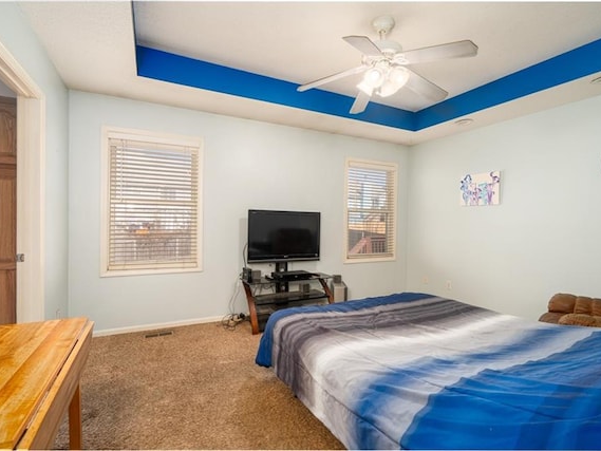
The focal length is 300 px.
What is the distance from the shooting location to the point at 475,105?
3.48 m

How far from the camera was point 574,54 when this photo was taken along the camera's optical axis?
2669 millimetres

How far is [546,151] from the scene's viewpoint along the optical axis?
335cm

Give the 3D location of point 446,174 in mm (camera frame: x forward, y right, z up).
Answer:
(4441, 2136, 743)

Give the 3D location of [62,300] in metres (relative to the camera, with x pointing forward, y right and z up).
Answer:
(2.91, -2.28, -0.72)

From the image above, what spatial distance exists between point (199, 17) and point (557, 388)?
10.1 ft

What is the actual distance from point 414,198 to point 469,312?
9.46 ft

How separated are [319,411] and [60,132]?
3.19m

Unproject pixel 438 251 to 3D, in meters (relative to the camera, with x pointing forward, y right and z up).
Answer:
(4.57, 2.08, -0.40)

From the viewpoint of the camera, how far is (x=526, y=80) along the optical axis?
3.01 metres

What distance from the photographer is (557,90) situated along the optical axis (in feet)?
9.40

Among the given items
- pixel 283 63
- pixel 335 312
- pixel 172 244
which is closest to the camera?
pixel 335 312

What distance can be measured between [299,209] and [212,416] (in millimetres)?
2750

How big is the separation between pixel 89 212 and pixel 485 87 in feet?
14.8

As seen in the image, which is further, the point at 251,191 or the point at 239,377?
the point at 251,191

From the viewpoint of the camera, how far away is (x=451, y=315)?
230 cm

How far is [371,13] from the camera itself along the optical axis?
2.25 meters

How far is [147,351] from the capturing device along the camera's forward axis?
9.33ft

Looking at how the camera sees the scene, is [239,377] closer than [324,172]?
Yes

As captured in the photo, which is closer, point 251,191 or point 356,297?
point 251,191

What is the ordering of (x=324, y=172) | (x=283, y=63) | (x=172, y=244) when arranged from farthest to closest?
1. (x=324, y=172)
2. (x=172, y=244)
3. (x=283, y=63)

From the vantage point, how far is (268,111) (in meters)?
3.55

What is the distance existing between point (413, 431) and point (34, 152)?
2.95 meters
